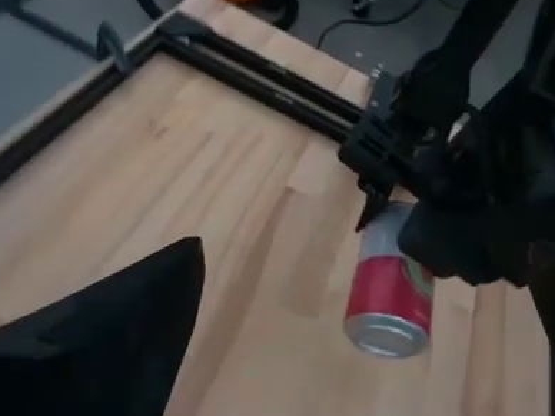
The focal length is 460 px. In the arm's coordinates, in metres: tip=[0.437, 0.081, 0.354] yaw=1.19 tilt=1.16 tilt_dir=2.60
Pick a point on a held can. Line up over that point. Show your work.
Held can: at (388, 299)
Spot straight below the gripper: below the picture
Gap right in the picture ≈ 0.099 m
Gap up in the picture ≈ 0.113 m
Picture right, in the arm's axes = (cos(yaw), sin(yaw)) = (cos(1.19), sin(1.19)) = (0.372, 0.928)
Picture up, in the arm's axes = (-sin(yaw), cos(yaw)) = (-0.928, 0.372)
Move = gap right * picture right + gap up * picture up = 0.099 * (0.372, 0.928) + 0.113 * (-0.928, 0.372) = (-0.068, 0.134) m
Goal = tip + move = (0.437, 0.081) + (-0.068, 0.134) = (0.369, 0.215) m
Distance to move = sqrt((-0.068)^2 + 0.134^2) = 0.150 m
Lined up to begin with (within 0.02 m)? 0.150 >= 0.02, so no
